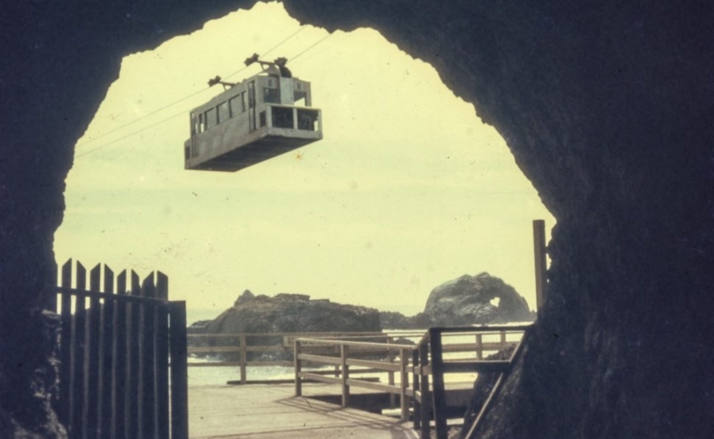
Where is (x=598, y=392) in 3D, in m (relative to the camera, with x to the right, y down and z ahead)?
(2.33, 1.67, 7.95)

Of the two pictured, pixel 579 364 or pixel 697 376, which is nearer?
pixel 697 376

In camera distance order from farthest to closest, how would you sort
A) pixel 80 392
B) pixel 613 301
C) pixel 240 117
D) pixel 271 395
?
pixel 240 117
pixel 271 395
pixel 613 301
pixel 80 392

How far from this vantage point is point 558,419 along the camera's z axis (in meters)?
8.84

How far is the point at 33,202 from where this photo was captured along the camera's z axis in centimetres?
773

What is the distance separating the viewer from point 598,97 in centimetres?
836

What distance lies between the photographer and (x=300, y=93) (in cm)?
2014

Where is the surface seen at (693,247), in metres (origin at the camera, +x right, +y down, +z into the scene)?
(2.93, 0.25, 7.19)

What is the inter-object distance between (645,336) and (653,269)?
61 centimetres

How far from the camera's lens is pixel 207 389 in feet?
57.5

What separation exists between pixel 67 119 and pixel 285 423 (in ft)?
19.0

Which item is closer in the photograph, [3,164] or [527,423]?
[3,164]

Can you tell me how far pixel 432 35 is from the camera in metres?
10.8

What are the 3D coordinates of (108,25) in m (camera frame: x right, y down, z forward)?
(-2.81, -2.19, 9.33)

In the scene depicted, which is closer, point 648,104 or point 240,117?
point 648,104

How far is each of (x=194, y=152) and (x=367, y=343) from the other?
10.5 meters

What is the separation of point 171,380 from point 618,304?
165 inches

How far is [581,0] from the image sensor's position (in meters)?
8.45

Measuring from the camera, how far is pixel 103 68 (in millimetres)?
9438

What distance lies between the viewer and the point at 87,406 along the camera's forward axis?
6707mm

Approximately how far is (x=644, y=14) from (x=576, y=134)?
1423mm

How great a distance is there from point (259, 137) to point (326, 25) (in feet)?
26.4

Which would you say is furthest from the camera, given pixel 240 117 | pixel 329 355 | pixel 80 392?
pixel 329 355
